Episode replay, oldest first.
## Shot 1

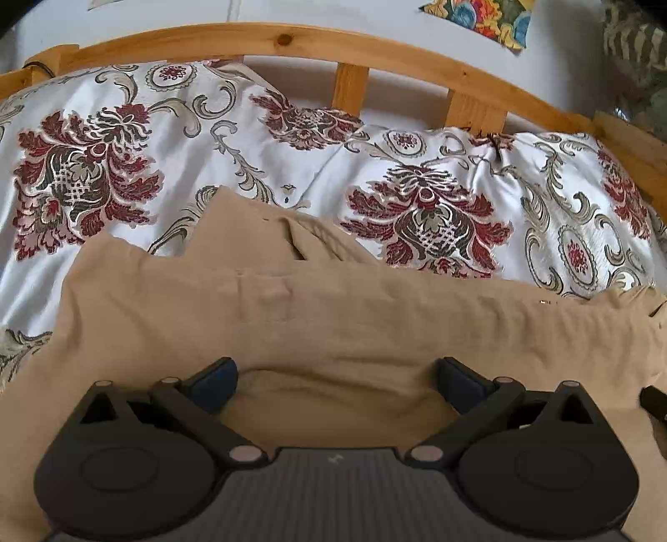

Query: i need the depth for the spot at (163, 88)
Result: Approx. 26.5 centimeters.
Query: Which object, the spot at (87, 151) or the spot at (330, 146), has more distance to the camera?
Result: The spot at (330, 146).
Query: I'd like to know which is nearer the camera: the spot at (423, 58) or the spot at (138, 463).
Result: The spot at (138, 463).
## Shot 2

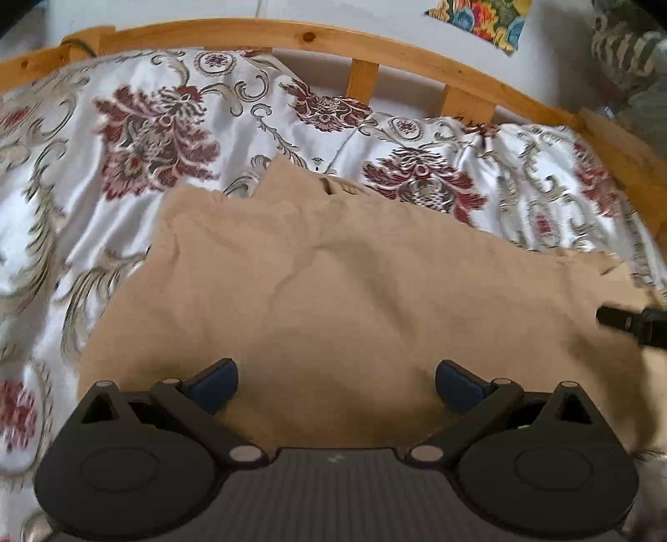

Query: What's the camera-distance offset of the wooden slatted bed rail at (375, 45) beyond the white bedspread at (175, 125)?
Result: Approx. 13.8 centimeters.
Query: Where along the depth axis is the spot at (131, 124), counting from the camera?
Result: Approx. 23.6 centimeters.
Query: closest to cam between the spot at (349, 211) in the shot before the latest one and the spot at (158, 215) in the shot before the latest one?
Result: The spot at (158, 215) in the shot before the latest one.
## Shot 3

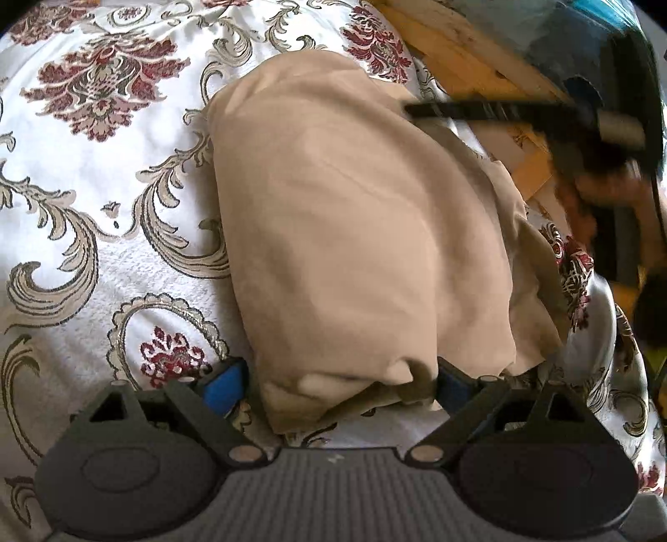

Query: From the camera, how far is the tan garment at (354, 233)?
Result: Approx. 13.1 centimeters.
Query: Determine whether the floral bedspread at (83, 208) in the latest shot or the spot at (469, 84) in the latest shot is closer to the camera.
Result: The floral bedspread at (83, 208) in the latest shot.
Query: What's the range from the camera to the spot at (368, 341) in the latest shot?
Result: Approx. 11.9 centimeters.
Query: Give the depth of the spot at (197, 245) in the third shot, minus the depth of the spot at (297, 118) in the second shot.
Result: -24.3 centimeters.
